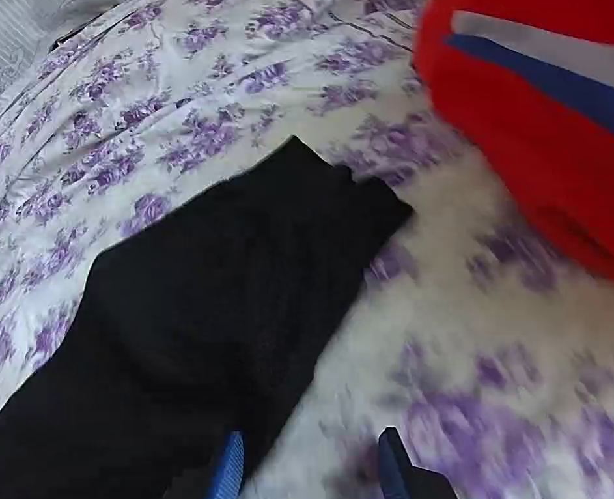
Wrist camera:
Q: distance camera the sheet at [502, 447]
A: 10.1 cm
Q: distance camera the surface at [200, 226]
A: 18.5 cm
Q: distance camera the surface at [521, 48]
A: 15.4 cm
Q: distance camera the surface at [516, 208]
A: 16.0 cm
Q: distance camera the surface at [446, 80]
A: 20.4 cm
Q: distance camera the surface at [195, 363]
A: 13.7 cm
